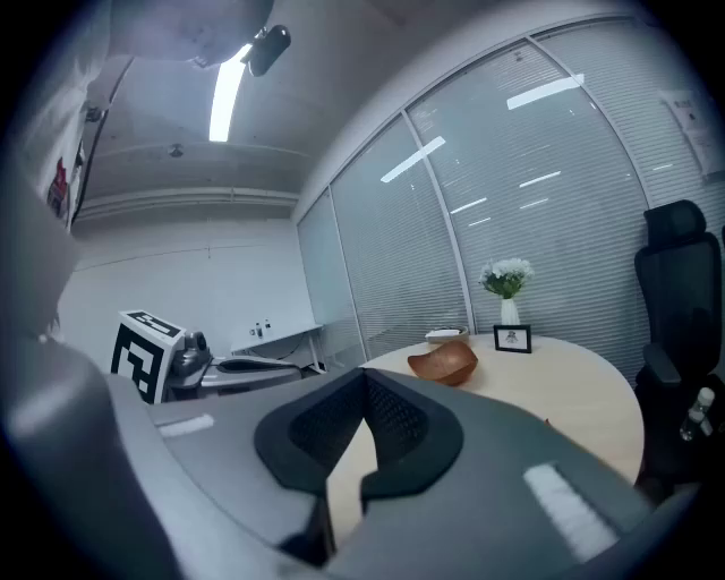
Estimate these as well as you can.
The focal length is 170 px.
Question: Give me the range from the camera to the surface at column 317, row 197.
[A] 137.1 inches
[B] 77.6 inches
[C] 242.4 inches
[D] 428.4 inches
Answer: [B]

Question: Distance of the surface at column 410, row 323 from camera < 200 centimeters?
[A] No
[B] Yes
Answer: [B]

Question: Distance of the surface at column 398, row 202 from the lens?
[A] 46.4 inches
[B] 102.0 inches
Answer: [A]

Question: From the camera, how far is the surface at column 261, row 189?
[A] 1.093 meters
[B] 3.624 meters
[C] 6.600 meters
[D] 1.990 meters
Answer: [D]

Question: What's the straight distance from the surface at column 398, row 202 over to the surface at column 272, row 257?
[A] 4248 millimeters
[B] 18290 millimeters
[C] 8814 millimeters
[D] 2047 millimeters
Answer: [D]

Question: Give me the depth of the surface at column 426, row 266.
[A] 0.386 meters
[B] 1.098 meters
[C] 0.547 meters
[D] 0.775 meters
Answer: [B]

